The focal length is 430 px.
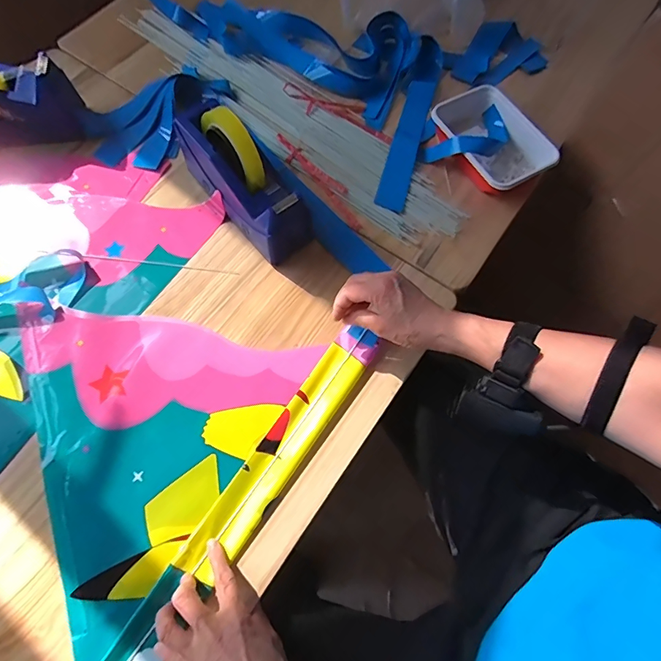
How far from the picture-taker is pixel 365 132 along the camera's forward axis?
65.2cm

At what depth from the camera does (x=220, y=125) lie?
0.503 metres

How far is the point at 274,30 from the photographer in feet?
2.343

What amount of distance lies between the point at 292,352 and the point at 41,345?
0.300m

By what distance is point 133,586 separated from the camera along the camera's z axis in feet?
1.418

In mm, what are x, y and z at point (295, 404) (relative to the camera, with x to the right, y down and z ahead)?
(-41, 87, 504)

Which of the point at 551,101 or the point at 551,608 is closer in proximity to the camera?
the point at 551,608

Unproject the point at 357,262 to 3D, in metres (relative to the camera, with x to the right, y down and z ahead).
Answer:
(0.037, -0.092, 0.586)

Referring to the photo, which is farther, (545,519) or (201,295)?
(201,295)

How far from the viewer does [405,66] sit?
69.3 centimetres

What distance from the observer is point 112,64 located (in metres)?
0.695

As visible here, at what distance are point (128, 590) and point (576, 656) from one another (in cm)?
39.5

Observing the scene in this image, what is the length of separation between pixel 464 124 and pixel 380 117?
13.9 cm

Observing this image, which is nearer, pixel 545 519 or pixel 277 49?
pixel 545 519

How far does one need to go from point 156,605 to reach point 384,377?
1.105 feet

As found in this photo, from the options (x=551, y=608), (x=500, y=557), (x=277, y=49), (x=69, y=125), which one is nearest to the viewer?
(x=551, y=608)

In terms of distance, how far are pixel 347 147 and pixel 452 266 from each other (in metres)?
0.236

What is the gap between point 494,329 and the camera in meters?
0.392

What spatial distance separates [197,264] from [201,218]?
70 millimetres

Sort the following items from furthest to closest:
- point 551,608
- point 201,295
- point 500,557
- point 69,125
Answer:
point 69,125 → point 201,295 → point 500,557 → point 551,608

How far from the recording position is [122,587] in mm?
432

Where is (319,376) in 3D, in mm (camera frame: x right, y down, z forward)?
(-13, 55, 516)

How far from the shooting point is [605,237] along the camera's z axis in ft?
2.217
